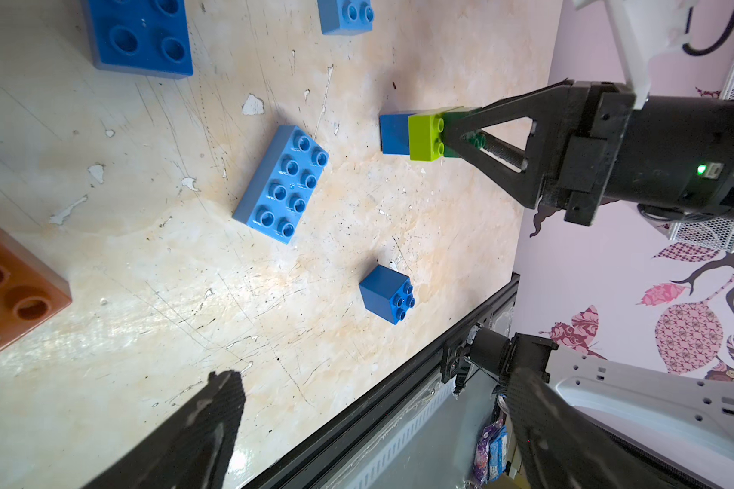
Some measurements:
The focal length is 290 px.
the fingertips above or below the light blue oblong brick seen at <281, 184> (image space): below
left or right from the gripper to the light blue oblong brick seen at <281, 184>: left
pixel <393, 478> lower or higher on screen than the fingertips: lower
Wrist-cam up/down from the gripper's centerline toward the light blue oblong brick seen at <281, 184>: up
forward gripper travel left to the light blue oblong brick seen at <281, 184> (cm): 10.3
